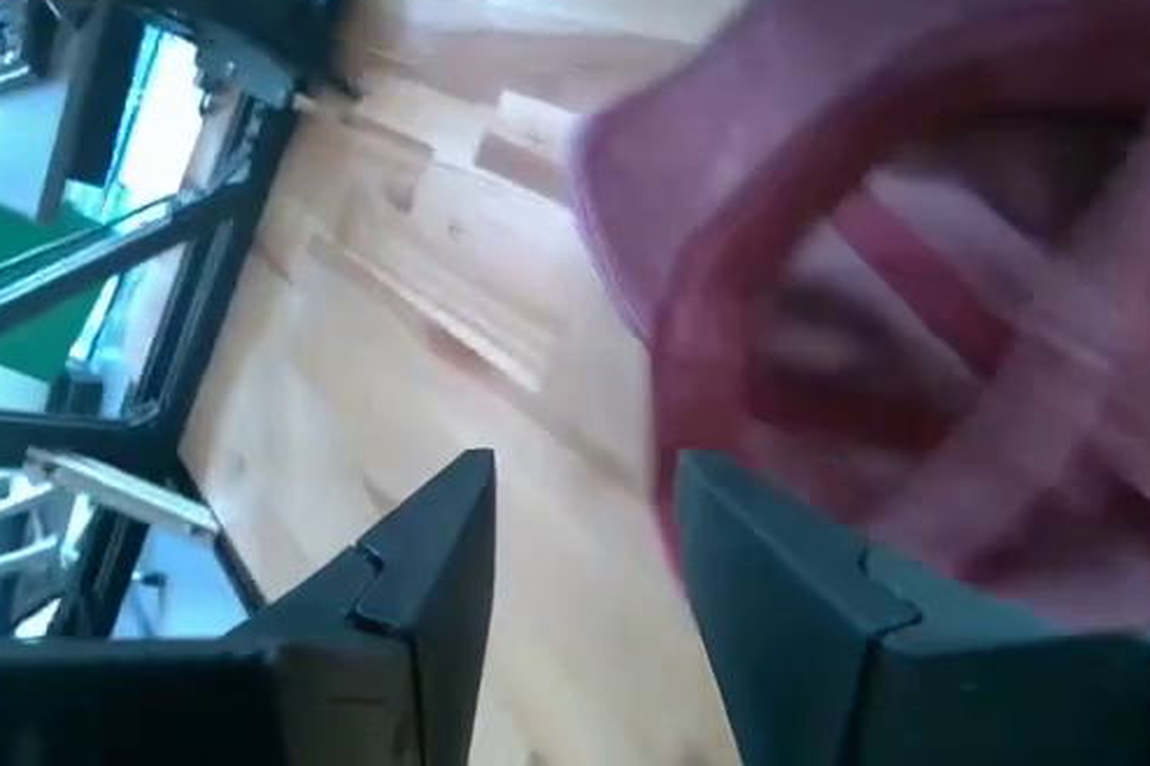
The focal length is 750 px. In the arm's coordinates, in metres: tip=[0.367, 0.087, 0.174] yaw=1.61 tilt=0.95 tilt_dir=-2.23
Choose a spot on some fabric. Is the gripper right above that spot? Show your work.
Fabric: at (923, 250)
Going straight down, the gripper lands at: (990, 488)
Error right in the picture ≈ -0.013 m
Error up in the picture ≈ 0.080 m
Picture right, in the arm's axes = (cos(yaw), sin(yaw)) = (cos(1.61), sin(1.61)) = (-0.039, 0.999)
Picture up, in the arm's axes = (-sin(yaw), cos(yaw)) = (-0.999, -0.039)
Move = error right · picture right + error up · picture up = -0.013 · (-0.039, 0.999) + 0.080 · (-0.999, -0.039) = (-0.079, -0.016) m
New position = tip + move = (0.367, 0.087) + (-0.079, -0.016) = (0.288, 0.071) m
Length of the move = √((-0.079)² + (-0.016)²) = 0.081 m
Lined up (within 0.02 m)? 0.081 ≥ 0.02, so no
